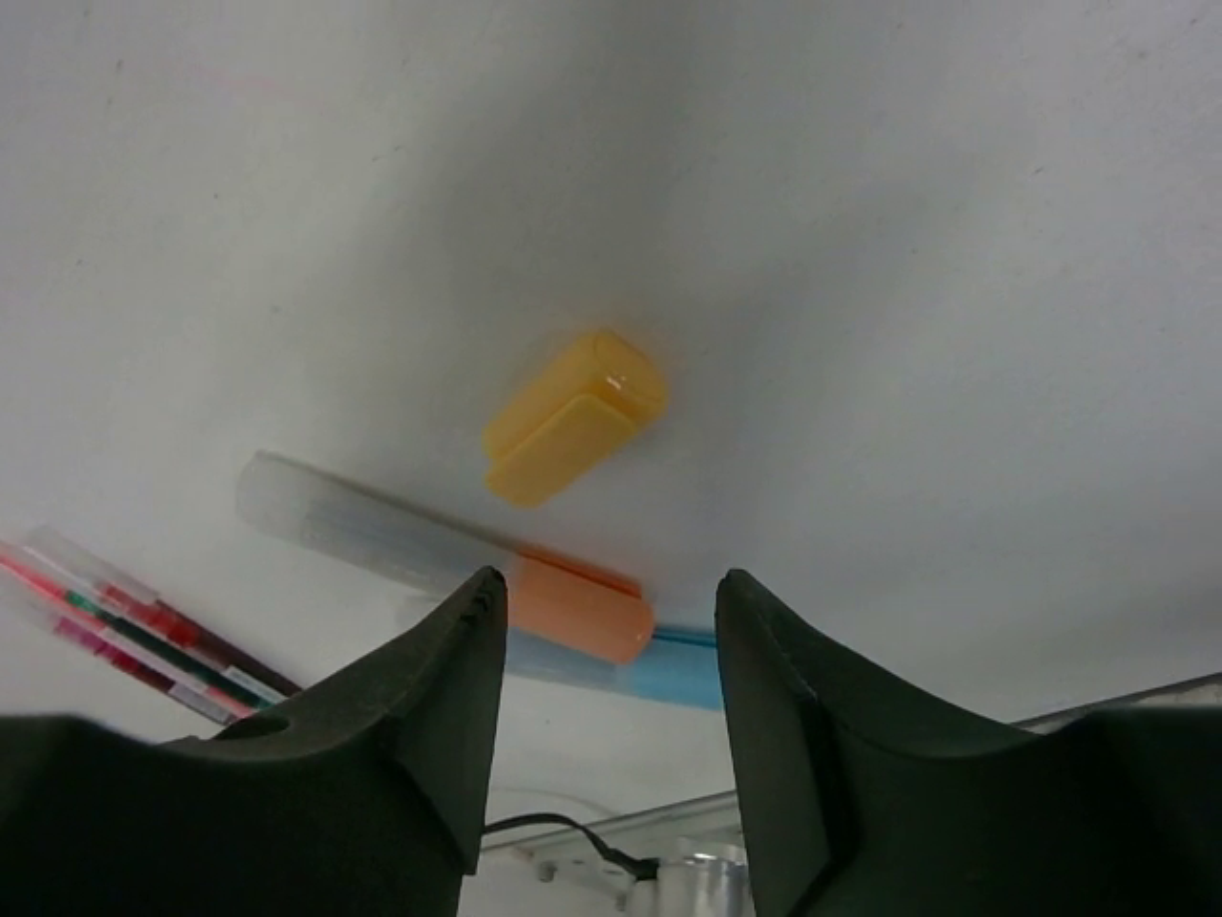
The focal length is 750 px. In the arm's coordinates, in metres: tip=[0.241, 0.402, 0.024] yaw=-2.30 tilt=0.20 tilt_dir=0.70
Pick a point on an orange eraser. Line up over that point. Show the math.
Orange eraser: pixel (600, 392)
Where the gripper would land: (640, 452)
Error right in the picture ≈ -0.006 m
Error up in the picture ≈ 0.028 m
Picture right, in the arm's axes = (cos(yaw), sin(yaw)) = (cos(-2.30), sin(-2.30)) = (-0.666, -0.746)
Picture up, in the arm's axes = (-sin(yaw), cos(yaw)) = (0.746, -0.666)
Move = error right × picture right + error up × picture up = -0.006 × (-0.666, -0.746) + 0.028 × (0.746, -0.666) = (0.025, -0.014) m
New position = tip + move = (0.241, 0.402) + (0.025, -0.014) = (0.266, 0.388) m
Distance to move = √(0.025² + (-0.014)²) = 0.029 m
Lined up already (within 0.02 m)? 0.029 ≥ 0.02, so no
